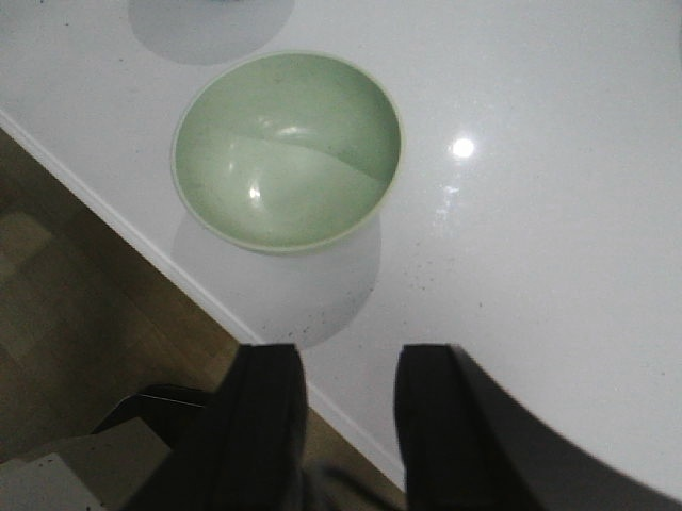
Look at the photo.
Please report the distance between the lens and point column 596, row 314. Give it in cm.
About 31.3 cm.
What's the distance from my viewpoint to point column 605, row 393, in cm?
The camera is 29.6 cm from point column 605, row 393.
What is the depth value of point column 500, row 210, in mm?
It's 341 mm away.
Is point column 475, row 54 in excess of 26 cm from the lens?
Yes.
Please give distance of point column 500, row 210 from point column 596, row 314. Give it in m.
I'd say 0.084 m.
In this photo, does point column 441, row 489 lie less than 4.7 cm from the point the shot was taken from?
No.
